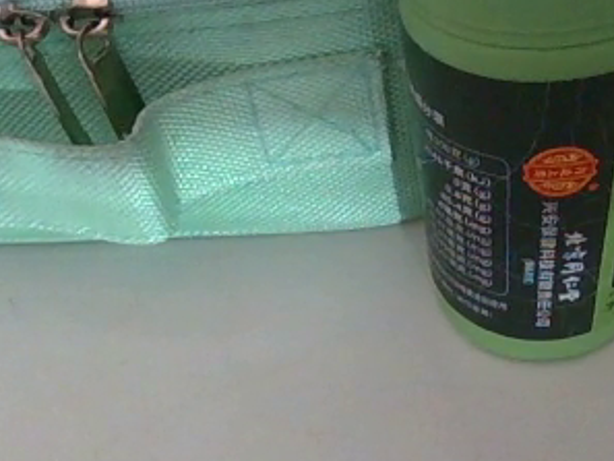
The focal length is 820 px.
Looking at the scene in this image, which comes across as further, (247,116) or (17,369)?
(17,369)

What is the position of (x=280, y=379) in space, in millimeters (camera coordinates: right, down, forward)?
(-6, 35, 192)

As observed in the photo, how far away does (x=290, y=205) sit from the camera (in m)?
0.206

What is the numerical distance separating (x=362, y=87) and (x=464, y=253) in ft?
0.138

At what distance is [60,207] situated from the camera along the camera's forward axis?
8.02 inches

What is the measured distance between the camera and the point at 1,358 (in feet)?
0.694

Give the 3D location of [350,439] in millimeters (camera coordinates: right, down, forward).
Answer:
(10, 46, 179)

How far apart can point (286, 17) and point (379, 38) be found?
20 mm

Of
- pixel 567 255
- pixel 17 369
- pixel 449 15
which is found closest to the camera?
pixel 449 15

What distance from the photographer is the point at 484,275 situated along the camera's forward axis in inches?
6.64

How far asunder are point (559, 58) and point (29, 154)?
12.2 centimetres

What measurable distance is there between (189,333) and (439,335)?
63mm

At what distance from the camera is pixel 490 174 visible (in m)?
0.146

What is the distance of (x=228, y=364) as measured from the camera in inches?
7.78

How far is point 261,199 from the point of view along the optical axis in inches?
7.98

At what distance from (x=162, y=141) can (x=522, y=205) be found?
0.081 metres

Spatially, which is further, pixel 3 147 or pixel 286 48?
pixel 3 147

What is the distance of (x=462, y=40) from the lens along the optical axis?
0.419 feet

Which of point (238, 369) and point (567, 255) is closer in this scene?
point (567, 255)

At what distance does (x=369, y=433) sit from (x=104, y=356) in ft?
0.236

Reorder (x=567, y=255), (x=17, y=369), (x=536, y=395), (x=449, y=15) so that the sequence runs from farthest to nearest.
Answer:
(x=17, y=369) > (x=536, y=395) > (x=567, y=255) > (x=449, y=15)

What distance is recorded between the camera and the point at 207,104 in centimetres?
17.7

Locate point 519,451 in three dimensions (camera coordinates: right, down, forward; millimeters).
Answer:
(45, 47, 170)
